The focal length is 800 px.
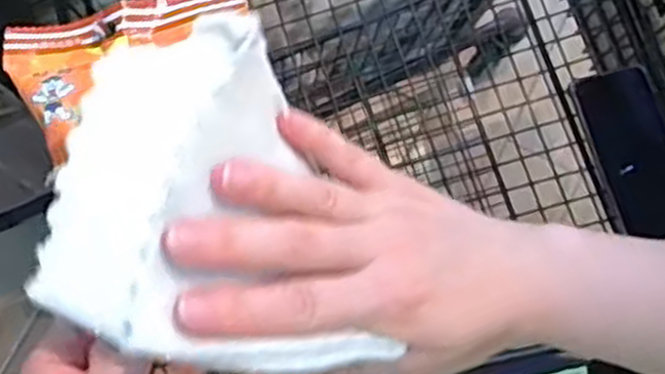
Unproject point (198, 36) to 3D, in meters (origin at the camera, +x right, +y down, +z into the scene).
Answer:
(-0.050, -0.056, 0.295)

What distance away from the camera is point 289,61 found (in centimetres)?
137.1

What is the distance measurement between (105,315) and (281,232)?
0.219 feet

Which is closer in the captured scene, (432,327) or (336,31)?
(432,327)

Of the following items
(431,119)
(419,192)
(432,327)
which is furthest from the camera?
(431,119)

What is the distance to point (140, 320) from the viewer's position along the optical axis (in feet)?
0.905

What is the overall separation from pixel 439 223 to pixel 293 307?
0.082m

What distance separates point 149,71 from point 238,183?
2.13 inches

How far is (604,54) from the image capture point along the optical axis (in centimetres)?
92.8

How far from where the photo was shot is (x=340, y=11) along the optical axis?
135.3 centimetres

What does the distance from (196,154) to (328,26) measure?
3.610ft

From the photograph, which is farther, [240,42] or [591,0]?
[591,0]

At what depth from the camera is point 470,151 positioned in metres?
1.281

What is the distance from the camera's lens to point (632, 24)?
804 mm

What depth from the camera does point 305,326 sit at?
11.54 inches

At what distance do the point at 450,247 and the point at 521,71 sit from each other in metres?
1.181

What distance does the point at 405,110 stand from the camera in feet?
4.413

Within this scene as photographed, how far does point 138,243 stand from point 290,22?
1.090 meters

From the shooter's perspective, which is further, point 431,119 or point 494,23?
point 494,23

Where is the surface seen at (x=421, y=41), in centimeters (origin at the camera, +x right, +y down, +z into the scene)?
(14.8, -24.2, 131.6)

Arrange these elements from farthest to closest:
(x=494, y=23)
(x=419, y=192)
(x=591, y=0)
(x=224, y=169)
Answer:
(x=494, y=23), (x=591, y=0), (x=419, y=192), (x=224, y=169)

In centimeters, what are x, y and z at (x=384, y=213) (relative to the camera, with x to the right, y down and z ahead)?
(2.1, 1.1, 32.6)

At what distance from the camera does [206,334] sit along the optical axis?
0.926 ft
